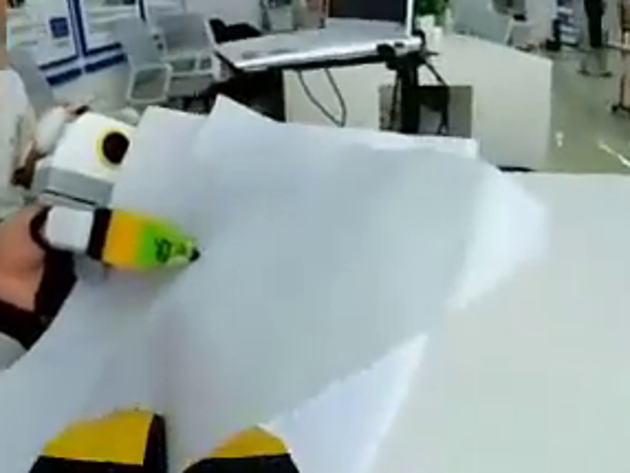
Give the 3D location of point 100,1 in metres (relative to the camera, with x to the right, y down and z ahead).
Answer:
(-1.247, -1.477, 2.380)

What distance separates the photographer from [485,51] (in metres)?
1.808

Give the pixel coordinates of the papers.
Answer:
[305,271]

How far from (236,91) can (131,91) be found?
46.54 inches

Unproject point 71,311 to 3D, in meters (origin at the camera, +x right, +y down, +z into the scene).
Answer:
(-0.142, 0.048, 0.248)

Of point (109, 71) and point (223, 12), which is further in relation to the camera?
point (223, 12)

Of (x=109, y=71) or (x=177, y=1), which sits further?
(x=177, y=1)

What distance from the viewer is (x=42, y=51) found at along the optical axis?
1849 mm

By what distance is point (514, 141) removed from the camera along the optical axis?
1915 mm

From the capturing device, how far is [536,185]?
509mm

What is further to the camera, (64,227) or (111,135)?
(111,135)

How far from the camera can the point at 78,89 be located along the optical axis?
2209 millimetres

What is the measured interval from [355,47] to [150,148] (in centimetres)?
40.2

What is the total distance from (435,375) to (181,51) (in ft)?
11.125

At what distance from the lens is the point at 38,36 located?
1.799 metres

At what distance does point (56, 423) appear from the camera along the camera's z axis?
20.5cm

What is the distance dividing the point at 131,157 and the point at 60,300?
0.360 ft

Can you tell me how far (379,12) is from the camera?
64.4cm
